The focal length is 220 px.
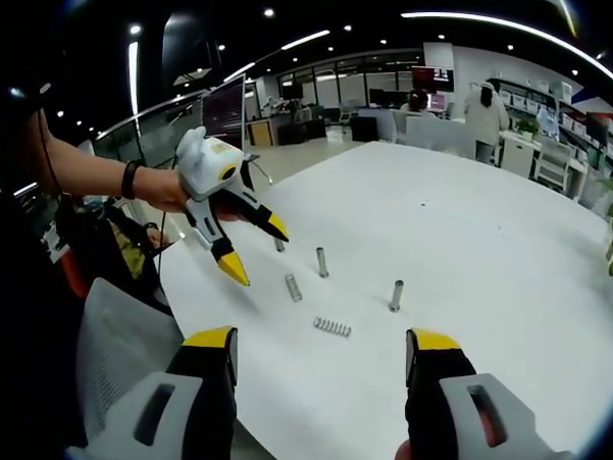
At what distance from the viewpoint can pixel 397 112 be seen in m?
1.881

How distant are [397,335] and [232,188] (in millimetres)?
309

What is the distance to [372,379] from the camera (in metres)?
0.204

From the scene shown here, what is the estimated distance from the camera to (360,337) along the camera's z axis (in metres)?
0.258

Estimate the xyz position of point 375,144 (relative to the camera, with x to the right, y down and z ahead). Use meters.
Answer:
(0.374, -0.474, 1.078)

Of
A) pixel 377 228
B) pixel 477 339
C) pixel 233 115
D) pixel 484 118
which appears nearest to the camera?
pixel 477 339

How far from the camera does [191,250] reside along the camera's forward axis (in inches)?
19.80

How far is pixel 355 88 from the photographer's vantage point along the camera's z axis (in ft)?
15.686

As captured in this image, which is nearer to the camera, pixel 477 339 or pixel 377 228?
pixel 477 339

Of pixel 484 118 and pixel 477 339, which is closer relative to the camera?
pixel 477 339

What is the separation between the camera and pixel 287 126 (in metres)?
4.708

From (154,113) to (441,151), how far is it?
256.76 inches

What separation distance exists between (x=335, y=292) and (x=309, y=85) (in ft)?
20.882

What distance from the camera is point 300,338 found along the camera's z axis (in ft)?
0.896

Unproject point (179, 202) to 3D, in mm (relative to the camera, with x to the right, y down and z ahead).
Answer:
(-176, -39, 260)

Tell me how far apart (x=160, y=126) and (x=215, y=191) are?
633.9 cm

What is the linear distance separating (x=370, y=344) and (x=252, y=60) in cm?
662.3

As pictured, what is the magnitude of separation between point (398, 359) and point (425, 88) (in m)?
3.512

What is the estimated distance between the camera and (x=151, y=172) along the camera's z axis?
9.85 inches

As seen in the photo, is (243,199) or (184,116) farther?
(184,116)

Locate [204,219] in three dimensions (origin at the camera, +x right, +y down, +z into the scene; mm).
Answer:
(-130, -14, 254)

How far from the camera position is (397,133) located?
212.9 centimetres

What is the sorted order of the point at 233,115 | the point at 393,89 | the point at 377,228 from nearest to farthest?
the point at 377,228 < the point at 233,115 < the point at 393,89
